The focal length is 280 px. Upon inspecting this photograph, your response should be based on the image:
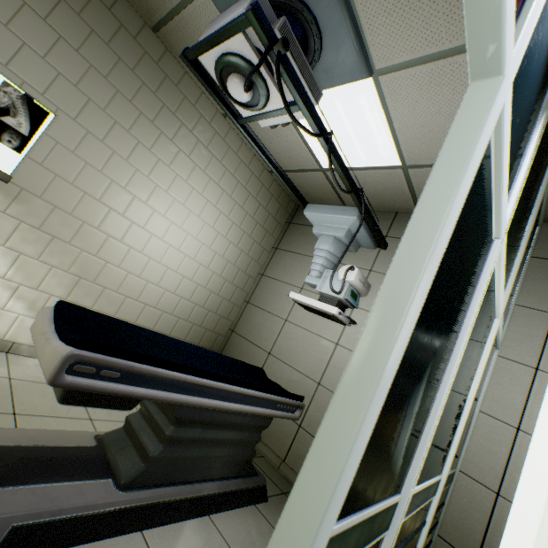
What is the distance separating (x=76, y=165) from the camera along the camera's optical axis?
261cm

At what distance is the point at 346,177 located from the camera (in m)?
2.37

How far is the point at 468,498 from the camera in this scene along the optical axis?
215 cm

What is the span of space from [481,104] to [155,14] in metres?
3.18

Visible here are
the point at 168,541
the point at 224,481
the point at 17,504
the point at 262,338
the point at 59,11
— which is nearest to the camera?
the point at 17,504

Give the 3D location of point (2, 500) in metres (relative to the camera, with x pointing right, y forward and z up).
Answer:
(-1.12, 1.17, -0.93)

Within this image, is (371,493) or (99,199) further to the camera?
(99,199)

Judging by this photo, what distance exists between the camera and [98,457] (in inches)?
65.9

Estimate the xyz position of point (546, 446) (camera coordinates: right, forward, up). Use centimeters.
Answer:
(195, 203, -123)

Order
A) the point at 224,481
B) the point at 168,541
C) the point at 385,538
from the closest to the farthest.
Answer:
the point at 385,538 → the point at 168,541 → the point at 224,481

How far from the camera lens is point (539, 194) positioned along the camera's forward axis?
2.02 m

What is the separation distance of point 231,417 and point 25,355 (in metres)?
2.12

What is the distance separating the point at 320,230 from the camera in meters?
3.09

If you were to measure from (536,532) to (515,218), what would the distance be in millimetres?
2106

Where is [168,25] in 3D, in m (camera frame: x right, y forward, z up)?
(-0.98, 2.62, 2.30)

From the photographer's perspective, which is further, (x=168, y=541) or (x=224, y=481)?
(x=224, y=481)

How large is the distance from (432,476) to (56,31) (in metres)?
4.09

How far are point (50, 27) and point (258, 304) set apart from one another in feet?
11.5

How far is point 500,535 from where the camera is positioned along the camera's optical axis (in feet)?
6.51

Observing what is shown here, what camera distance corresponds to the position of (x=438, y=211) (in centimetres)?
58

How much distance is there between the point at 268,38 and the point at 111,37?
6.48 ft

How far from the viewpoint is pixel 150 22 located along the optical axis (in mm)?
2685
